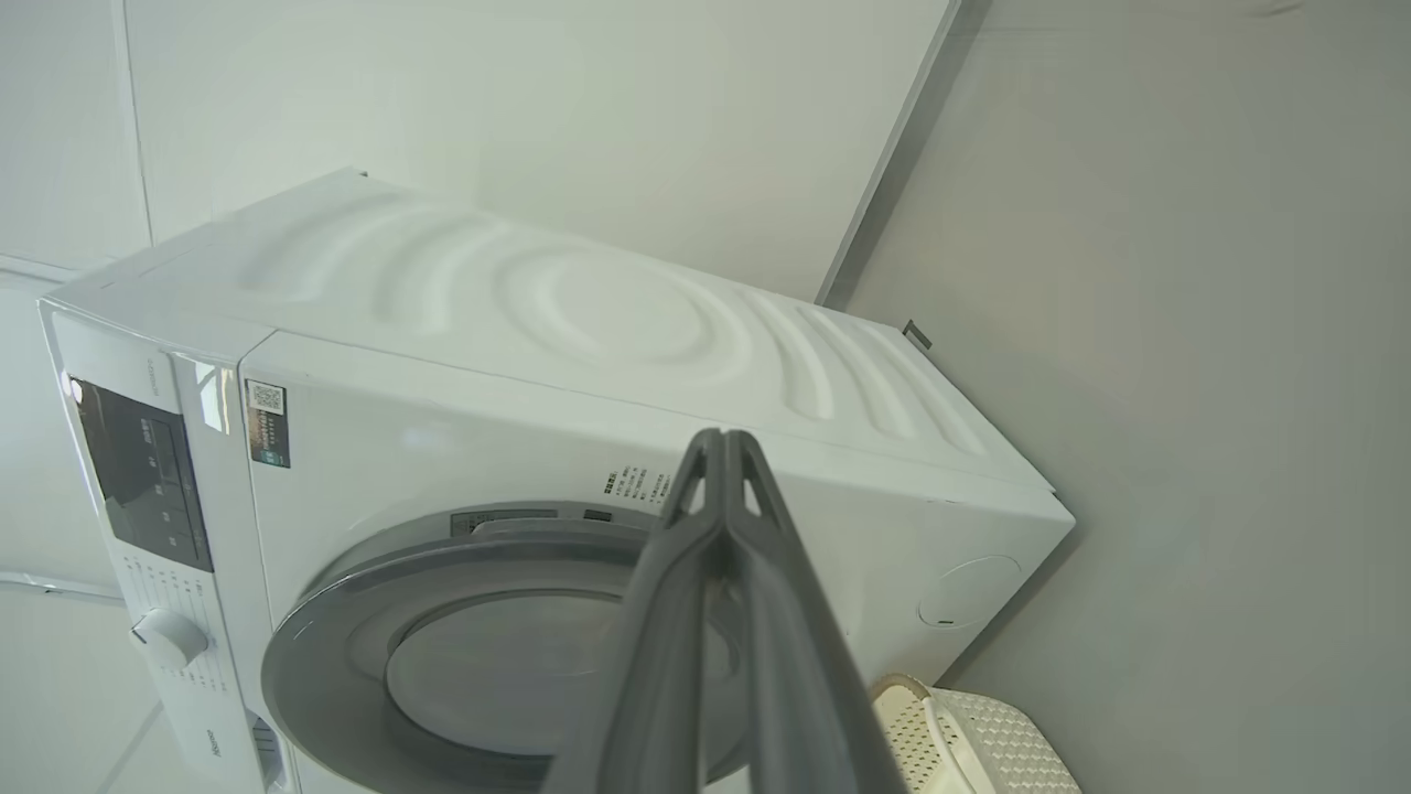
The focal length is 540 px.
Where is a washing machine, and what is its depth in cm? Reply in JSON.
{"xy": [394, 387], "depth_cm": 33.2}
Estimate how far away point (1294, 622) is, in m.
0.346
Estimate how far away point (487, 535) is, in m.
0.373
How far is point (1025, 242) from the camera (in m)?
0.675
